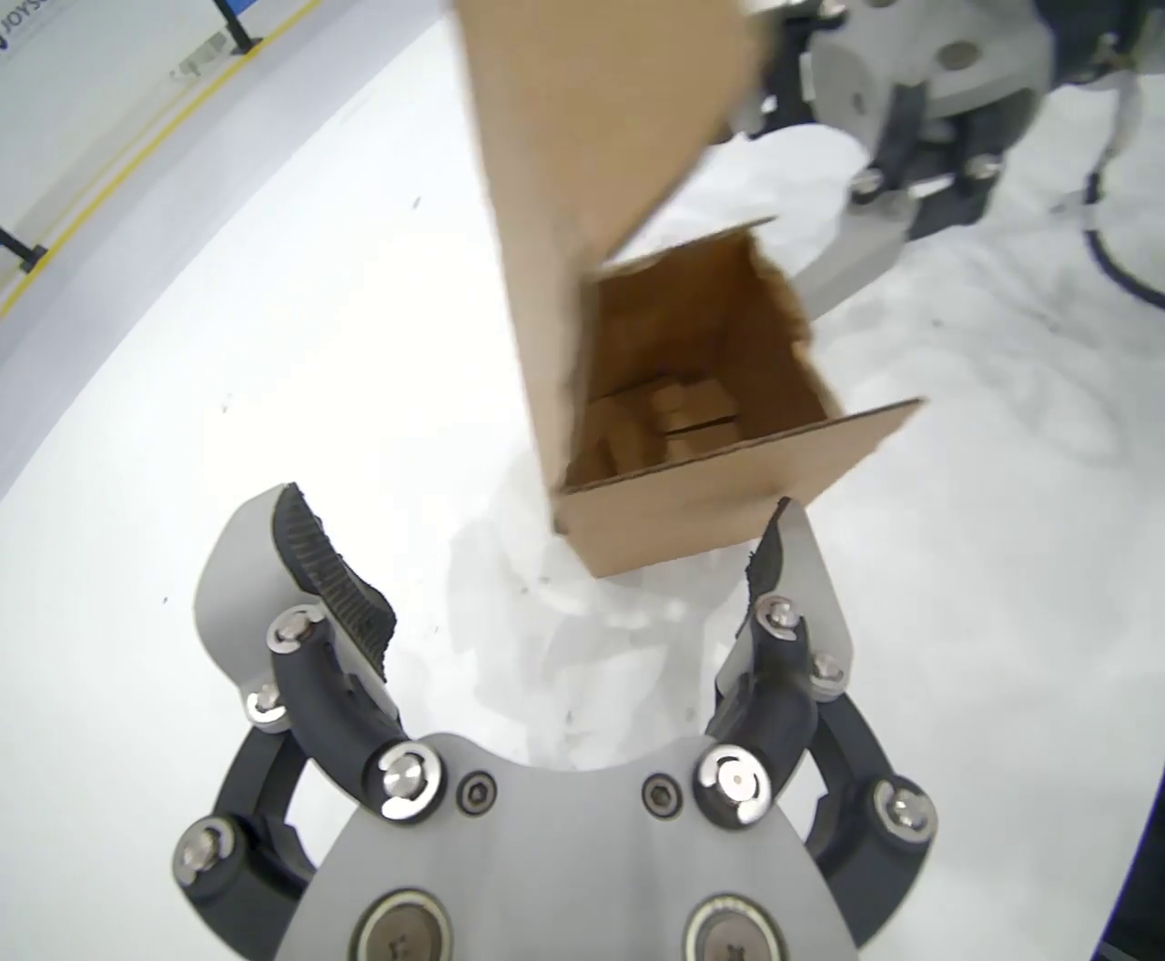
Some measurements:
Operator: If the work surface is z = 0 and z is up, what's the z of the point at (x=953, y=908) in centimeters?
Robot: 0.0
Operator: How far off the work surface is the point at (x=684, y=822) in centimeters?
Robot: 12.3
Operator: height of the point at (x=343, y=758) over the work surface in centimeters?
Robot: 12.3
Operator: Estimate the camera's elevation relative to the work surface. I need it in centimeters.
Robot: 18.8
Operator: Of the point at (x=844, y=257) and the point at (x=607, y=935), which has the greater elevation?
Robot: point at (x=607, y=935)
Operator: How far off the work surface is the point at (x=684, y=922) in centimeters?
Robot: 12.8
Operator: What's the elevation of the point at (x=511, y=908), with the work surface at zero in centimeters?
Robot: 13.0
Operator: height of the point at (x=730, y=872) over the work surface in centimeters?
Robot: 12.4
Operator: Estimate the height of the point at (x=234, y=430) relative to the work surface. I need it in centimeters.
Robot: 0.0
